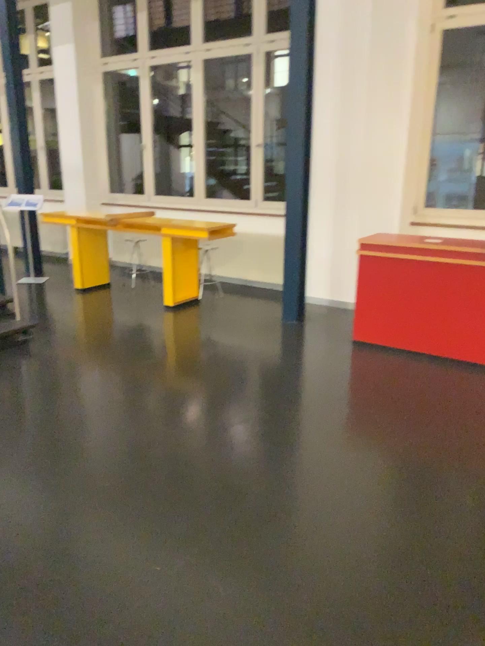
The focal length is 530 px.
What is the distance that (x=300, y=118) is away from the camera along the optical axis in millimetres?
4723

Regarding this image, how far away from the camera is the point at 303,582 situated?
1.91 meters

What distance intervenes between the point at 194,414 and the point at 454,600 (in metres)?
1.75

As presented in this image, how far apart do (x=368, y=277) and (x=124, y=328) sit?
2.20 m

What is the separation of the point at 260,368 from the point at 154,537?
6.20 ft

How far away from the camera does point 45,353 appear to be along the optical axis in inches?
165

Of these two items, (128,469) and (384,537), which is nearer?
(384,537)

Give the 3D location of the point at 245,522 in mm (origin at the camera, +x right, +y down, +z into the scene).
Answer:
(15, 869, 2242)

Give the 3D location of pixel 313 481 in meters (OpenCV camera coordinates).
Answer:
(0.34, 0.79, 2.53)

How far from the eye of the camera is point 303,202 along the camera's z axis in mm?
4918

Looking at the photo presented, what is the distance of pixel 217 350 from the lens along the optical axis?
13.9 feet

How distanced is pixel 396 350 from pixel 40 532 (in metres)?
3.02

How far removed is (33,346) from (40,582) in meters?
2.74

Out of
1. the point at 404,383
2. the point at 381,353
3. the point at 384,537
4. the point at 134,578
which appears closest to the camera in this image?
the point at 134,578

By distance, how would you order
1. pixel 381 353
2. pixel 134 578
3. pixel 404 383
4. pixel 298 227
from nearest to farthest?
1. pixel 134 578
2. pixel 404 383
3. pixel 381 353
4. pixel 298 227

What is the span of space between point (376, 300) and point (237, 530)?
2.63 m

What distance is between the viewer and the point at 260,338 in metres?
4.53

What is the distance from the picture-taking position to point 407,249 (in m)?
4.13

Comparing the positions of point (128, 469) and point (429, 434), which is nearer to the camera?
point (128, 469)

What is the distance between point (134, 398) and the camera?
11.2 feet

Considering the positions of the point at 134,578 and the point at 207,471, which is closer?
the point at 134,578

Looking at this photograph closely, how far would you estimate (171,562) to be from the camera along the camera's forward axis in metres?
2.01

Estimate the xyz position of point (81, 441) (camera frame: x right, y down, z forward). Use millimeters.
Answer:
(-866, 678, 2875)
